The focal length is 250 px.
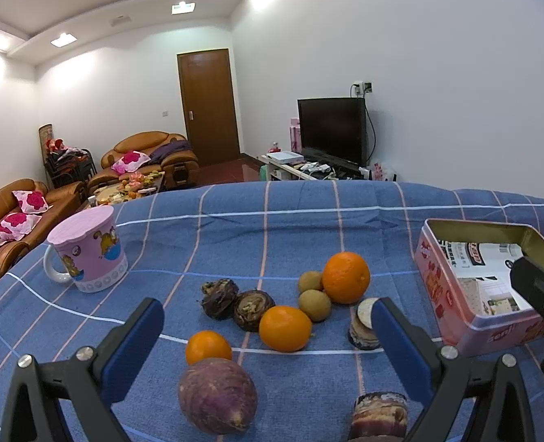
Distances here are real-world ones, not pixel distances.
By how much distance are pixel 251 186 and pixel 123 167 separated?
10.410ft

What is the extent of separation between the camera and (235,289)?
0.21 m

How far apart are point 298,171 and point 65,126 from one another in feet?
12.94

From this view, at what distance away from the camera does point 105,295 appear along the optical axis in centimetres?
23.8

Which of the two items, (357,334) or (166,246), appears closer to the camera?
(357,334)

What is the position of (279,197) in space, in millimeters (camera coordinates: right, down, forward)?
(10, -29, 317)

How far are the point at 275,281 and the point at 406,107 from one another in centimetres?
138.4

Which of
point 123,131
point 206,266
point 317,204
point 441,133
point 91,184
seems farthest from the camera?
point 123,131

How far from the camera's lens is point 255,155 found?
3.83 m

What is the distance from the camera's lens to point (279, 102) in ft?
8.64

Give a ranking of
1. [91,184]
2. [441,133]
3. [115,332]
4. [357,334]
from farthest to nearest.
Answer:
[91,184] > [441,133] > [357,334] > [115,332]

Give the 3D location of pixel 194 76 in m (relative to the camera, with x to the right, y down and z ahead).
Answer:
(-1.280, -2.431, 3.537)

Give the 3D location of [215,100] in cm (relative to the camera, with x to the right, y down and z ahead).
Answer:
(-94.3, -206.8, 383.8)

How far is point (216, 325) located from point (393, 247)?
0.696 ft

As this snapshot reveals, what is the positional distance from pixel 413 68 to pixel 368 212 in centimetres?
128.2

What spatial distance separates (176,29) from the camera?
3077 mm

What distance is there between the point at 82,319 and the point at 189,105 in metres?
4.21

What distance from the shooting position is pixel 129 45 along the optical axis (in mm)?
2857

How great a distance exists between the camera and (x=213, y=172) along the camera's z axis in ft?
12.49

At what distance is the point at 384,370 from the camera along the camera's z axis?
14.5 cm

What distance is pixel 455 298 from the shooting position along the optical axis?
149mm

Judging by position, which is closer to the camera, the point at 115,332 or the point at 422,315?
the point at 115,332
